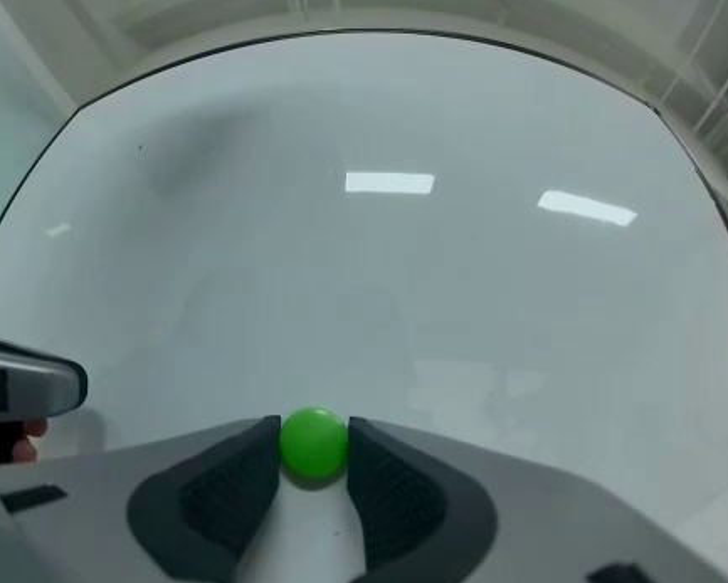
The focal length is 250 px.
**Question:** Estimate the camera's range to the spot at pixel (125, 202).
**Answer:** Looks like 0.154 m.

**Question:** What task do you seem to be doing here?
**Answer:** Picking up or placing a round green object

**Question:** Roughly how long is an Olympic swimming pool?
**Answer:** An Olympic swimming pool is 50 metres long.

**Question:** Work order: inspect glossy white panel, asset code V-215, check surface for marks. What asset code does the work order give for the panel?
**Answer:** The asset code is V-215.

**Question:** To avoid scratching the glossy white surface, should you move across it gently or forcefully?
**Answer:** Gently

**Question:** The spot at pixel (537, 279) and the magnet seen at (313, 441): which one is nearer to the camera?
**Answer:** The closer one is the magnet seen at (313, 441).

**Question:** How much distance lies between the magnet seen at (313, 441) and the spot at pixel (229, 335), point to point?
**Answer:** The distance is about 0.068 m.

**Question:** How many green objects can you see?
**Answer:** There is one green object.

